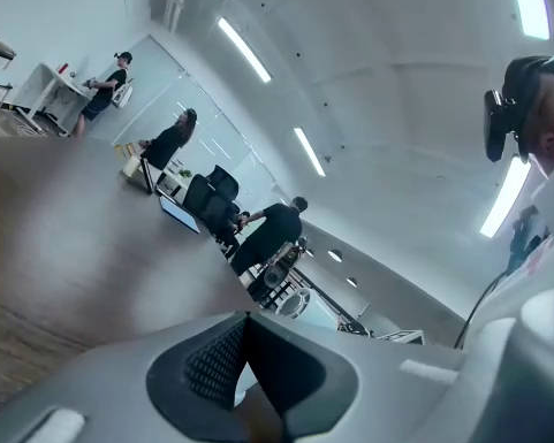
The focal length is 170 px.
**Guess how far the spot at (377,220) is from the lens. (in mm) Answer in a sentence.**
The spot at (377,220) has a depth from the camera of 3908 millimeters.

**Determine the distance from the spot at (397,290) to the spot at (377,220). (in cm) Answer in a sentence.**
Measured point to point, the spot at (397,290) and the spot at (377,220) are 228 centimeters apart.

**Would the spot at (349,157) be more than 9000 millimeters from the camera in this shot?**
No

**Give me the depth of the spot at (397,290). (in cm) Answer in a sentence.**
The depth of the spot at (397,290) is 437 centimeters.

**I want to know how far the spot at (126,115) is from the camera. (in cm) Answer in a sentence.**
Relative to the camera, the spot at (126,115) sits at a depth of 213 centimeters.

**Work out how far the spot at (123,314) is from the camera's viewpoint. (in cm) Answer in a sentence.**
The spot at (123,314) lies at roughly 14 centimeters from the camera.

